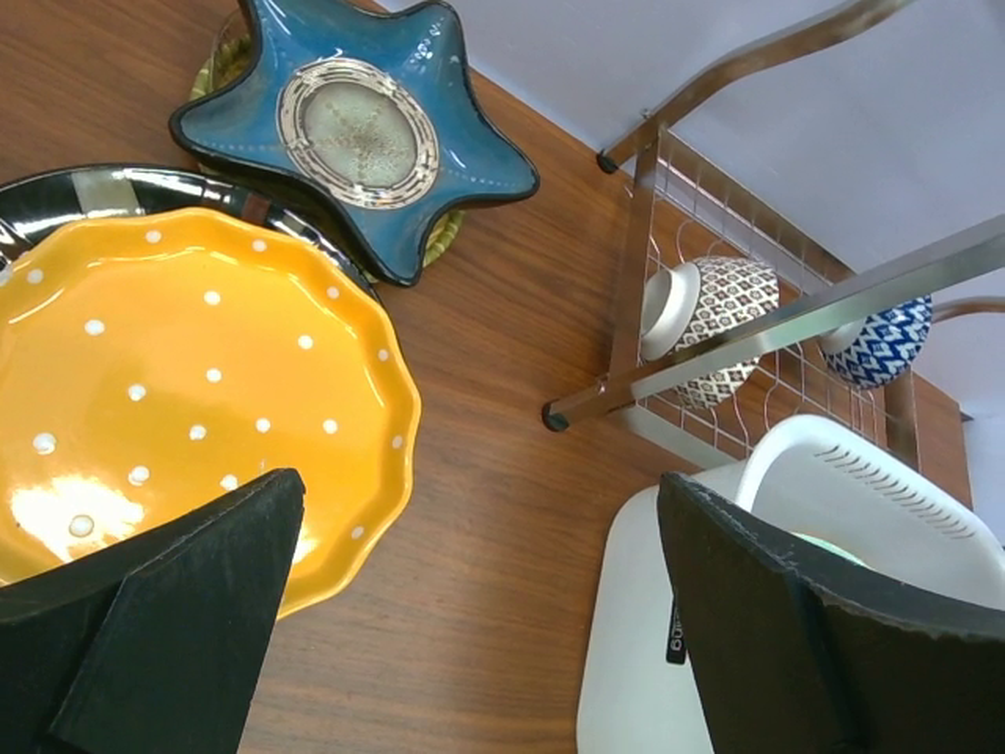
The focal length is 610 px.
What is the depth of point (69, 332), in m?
0.26
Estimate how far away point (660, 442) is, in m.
0.44
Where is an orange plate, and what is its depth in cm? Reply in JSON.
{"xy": [190, 352], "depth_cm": 28.2}
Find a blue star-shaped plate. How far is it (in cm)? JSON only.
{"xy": [354, 109], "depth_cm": 38.7}
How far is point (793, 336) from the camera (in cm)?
30.6
